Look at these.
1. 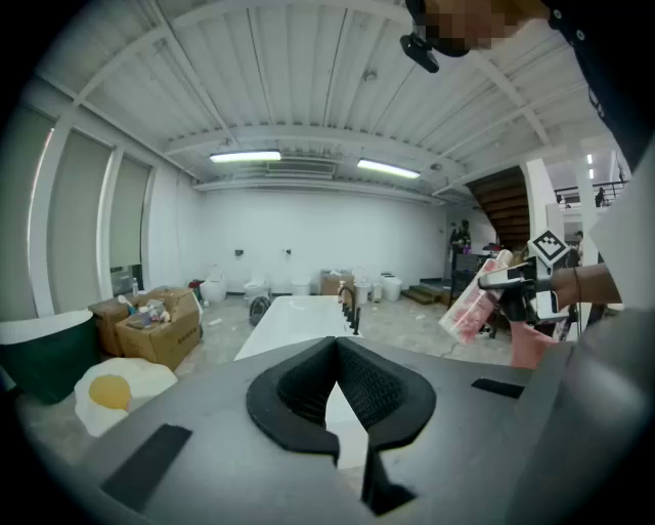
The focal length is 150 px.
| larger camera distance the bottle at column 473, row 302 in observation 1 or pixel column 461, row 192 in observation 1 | pixel column 461, row 192 in observation 1 |
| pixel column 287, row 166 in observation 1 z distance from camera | 2.62 m |
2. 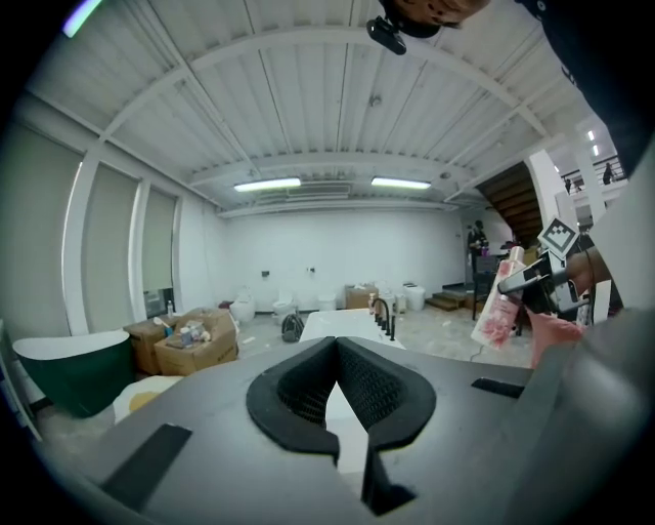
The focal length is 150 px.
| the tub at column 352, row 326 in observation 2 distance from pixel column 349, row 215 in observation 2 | 3.00 m |
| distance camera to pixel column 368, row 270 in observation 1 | 3.84 m |
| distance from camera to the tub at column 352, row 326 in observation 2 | 1.44 m |
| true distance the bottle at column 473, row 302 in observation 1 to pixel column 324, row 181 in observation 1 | 3.31 m |
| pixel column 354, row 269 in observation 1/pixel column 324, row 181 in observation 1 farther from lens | pixel column 354, row 269 in observation 1 |
